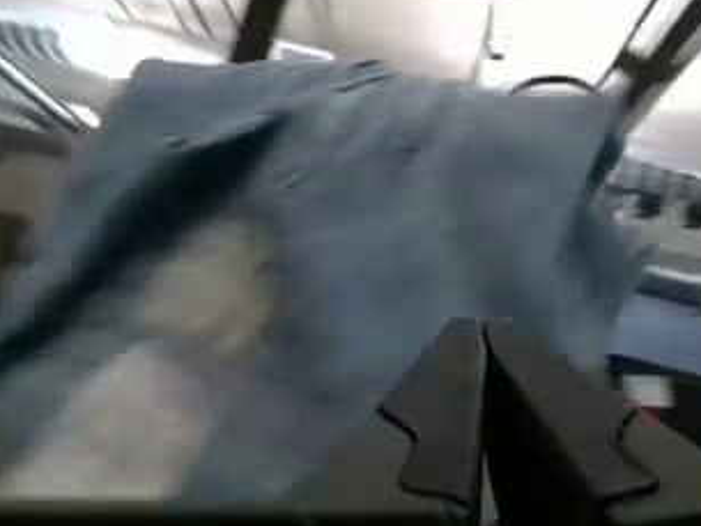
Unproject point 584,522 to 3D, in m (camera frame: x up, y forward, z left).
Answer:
(-0.021, 0.059, -0.019)

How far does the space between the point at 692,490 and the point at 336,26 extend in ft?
13.038

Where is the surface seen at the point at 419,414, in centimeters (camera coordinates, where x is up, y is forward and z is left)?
(-1.5, 7.4, -0.7)

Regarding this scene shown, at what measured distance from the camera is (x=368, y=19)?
12.141 feet

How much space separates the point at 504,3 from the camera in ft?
10.598

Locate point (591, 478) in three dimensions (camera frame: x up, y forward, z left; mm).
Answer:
(-18, 60, -20)

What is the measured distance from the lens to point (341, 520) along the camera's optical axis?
35 millimetres

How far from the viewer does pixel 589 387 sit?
77mm

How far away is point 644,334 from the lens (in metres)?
5.337

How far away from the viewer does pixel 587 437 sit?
67mm

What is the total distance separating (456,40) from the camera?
3.648 metres

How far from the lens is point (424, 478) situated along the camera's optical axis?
0.201ft

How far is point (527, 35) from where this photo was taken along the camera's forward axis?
11.233 feet
